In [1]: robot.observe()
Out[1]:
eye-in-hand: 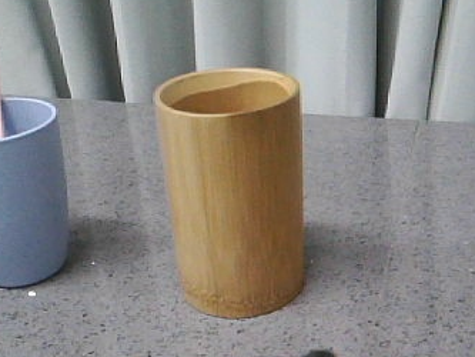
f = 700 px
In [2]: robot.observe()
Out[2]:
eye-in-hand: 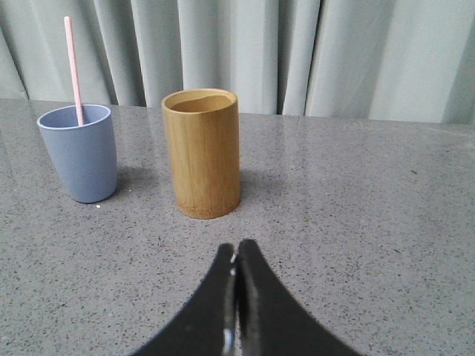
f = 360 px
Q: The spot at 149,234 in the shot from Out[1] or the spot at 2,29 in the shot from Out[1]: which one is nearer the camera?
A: The spot at 149,234 in the shot from Out[1].
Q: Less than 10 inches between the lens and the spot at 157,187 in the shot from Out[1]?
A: No.
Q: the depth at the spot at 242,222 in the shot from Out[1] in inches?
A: About 15 inches.
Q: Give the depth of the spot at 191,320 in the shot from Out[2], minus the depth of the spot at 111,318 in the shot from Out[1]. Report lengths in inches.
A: -14 inches.
